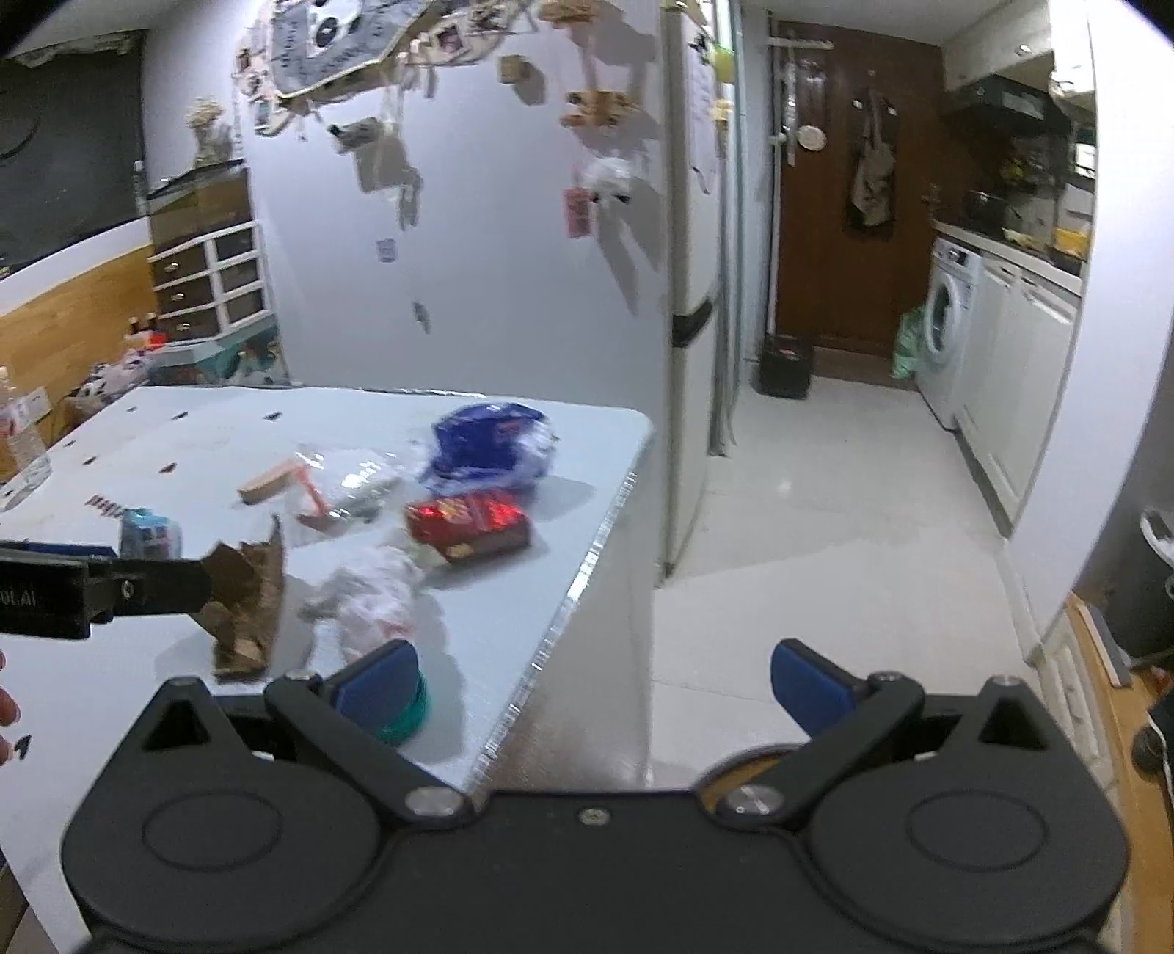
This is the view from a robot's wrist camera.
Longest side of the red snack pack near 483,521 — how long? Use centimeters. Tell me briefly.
About 8.3cm.
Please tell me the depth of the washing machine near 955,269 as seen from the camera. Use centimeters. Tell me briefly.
Roughly 187.0cm from the viewpoint.
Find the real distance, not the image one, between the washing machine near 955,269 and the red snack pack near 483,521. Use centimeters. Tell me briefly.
Approximately 246.8cm.
